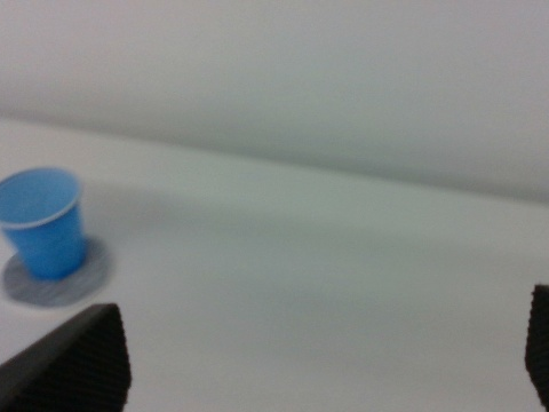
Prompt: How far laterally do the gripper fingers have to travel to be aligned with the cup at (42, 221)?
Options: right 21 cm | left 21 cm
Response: left 21 cm

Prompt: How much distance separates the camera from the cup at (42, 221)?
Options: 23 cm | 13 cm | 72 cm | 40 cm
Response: 40 cm

